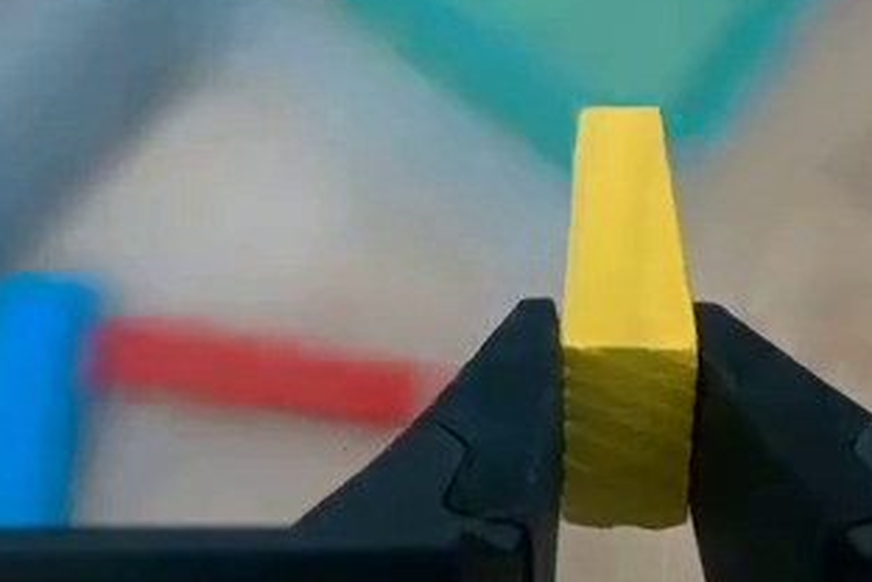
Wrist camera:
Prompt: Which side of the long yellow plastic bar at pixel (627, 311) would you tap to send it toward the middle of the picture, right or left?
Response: right

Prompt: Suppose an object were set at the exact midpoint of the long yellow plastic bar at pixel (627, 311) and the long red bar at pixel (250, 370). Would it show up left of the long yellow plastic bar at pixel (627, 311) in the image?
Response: yes

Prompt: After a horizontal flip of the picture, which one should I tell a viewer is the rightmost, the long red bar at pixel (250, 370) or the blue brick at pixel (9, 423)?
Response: the blue brick

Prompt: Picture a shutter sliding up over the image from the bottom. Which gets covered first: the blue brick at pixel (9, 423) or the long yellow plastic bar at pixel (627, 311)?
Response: the blue brick

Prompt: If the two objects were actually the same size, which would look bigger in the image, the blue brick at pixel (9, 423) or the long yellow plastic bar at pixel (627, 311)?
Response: the long yellow plastic bar

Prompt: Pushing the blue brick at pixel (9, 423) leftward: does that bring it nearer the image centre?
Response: no

